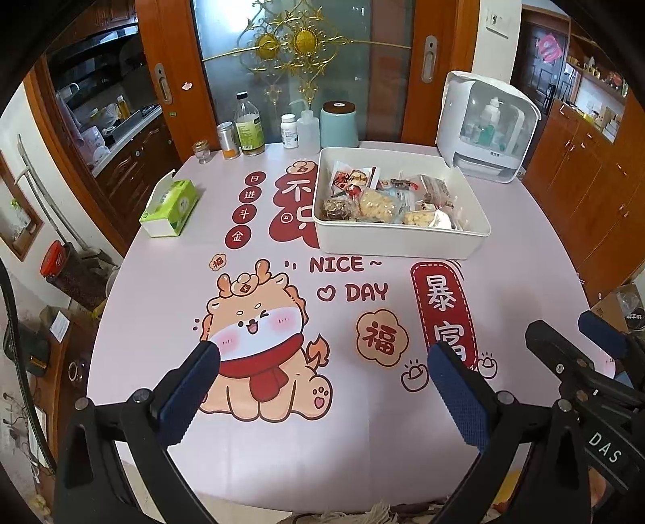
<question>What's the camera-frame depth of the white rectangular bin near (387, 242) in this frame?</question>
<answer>approx. 39.6 centimeters</answer>
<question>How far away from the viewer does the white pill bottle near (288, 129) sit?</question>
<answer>approx. 61.4 centimeters</answer>
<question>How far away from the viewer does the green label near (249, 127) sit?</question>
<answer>approx. 57.6 centimeters</answer>
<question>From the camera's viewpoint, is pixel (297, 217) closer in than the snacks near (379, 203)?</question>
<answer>no</answer>
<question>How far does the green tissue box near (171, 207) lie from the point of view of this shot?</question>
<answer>approx. 45.0 centimeters</answer>
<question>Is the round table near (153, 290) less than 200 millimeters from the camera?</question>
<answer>no</answer>
